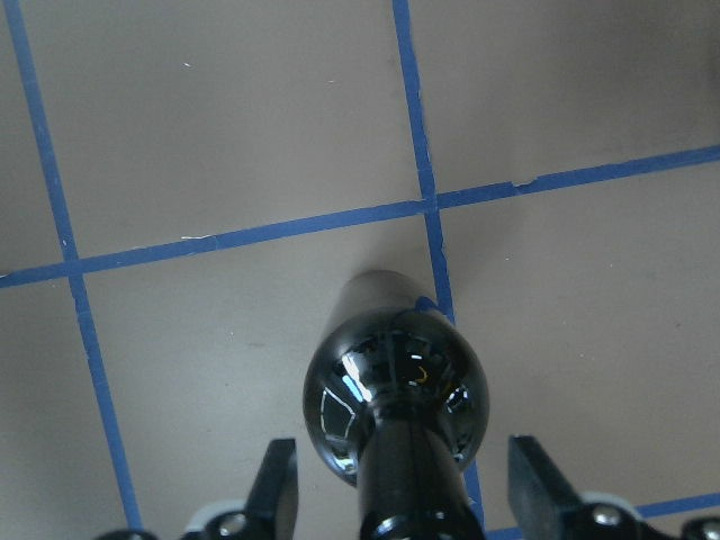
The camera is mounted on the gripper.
Question: i need the depth for the surface at [428, 386]
a) 178 millimeters
b) 553 millimeters
c) 314 millimeters
d) 101 millimeters
Answer: a)

Question: Depth estimate for the surface at [545, 412], please.
a) 359 millimeters
b) 220 millimeters
Answer: a)

Question: distance the surface at [62, 32] and the surface at [502, 303]
a) 334 millimeters
b) 502 millimeters
c) 222 millimeters
Answer: a)

Question: Let me know the depth of the surface at [163, 146].
a) 337 millimeters
b) 207 millimeters
Answer: a)

Question: what depth is the surface at [502, 303] at
a) 349 millimeters
b) 210 millimeters
c) 581 millimeters
Answer: a)

Question: Identify the one closer to the camera: the surface at [168, 316] or the surface at [464, 446].
a) the surface at [464, 446]
b) the surface at [168, 316]
Answer: a)

Question: The surface at [545, 412] to the surface at [464, 446], how far?
a) 377 millimeters
b) 103 millimeters
c) 197 millimeters
Answer: c)

